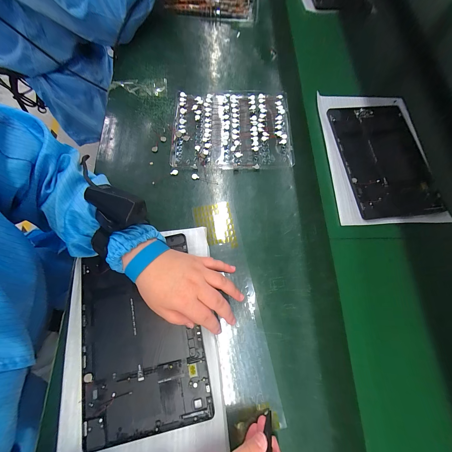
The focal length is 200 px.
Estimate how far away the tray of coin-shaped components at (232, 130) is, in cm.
38.1
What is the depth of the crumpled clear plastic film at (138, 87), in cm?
41.5
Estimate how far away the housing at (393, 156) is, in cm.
37.4
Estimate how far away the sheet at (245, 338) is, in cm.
29.5
